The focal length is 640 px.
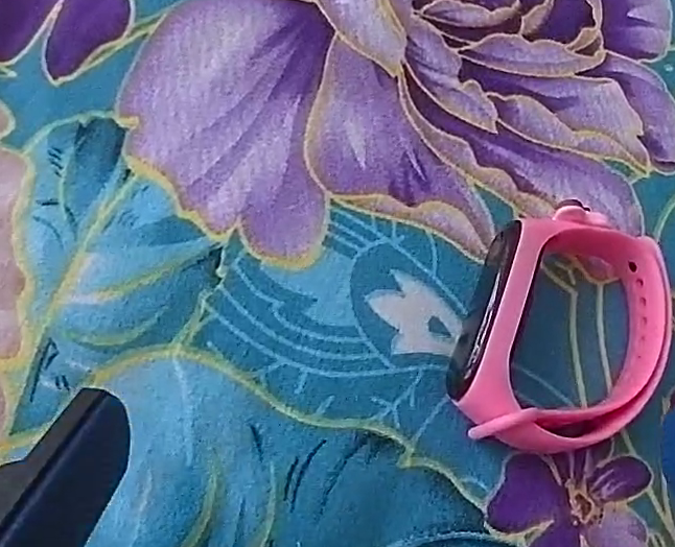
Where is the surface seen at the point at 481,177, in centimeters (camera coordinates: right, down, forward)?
(3.8, -2.5, 16.6)

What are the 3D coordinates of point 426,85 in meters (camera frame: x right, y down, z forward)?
(0.025, -0.053, 0.174)

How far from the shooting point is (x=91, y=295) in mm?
140

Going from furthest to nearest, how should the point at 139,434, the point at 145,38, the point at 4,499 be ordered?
1. the point at 145,38
2. the point at 139,434
3. the point at 4,499

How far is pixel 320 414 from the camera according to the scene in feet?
0.460

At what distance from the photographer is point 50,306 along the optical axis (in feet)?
0.451

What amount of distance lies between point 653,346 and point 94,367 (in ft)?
0.431

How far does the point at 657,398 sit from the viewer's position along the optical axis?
0.501ft

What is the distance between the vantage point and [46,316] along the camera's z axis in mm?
136

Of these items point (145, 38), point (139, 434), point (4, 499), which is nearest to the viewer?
point (4, 499)

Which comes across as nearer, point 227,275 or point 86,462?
point 86,462

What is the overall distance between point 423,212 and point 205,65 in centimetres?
7.1

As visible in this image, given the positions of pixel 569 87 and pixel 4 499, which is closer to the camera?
pixel 4 499

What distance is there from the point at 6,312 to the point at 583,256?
147 millimetres

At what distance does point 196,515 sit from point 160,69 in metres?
0.112

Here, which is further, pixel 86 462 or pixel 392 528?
pixel 392 528

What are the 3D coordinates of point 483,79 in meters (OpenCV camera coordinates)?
(0.042, -0.056, 0.177)

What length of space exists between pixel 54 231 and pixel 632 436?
15.1 centimetres

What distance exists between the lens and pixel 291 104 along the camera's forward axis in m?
0.165

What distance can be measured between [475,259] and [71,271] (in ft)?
0.323

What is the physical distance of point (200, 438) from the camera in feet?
0.440

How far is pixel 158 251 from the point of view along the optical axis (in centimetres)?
14.6

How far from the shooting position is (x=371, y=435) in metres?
0.140
